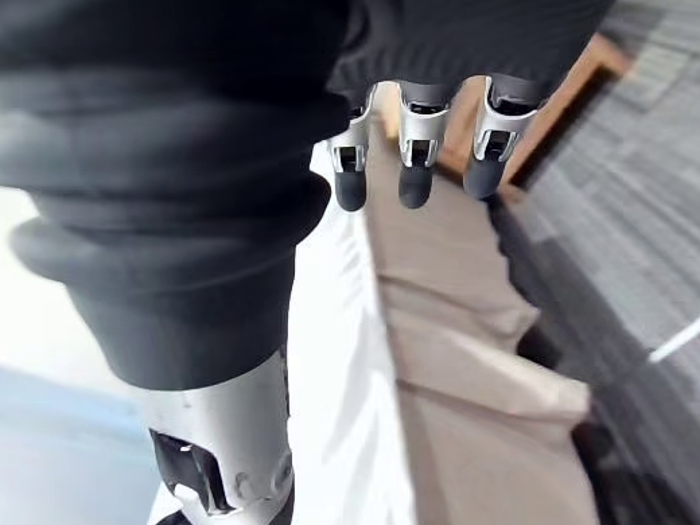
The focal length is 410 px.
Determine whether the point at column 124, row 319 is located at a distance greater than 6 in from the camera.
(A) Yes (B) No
(B) No
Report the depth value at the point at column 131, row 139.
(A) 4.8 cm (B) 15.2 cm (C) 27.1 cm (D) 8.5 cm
(A) 4.8 cm
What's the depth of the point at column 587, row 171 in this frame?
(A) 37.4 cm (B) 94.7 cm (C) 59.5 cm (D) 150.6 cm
(B) 94.7 cm
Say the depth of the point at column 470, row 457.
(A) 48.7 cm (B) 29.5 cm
(A) 48.7 cm
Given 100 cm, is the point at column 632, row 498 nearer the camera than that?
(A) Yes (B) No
(A) Yes
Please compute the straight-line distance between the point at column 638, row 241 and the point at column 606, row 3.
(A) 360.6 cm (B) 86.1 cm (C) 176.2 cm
(B) 86.1 cm
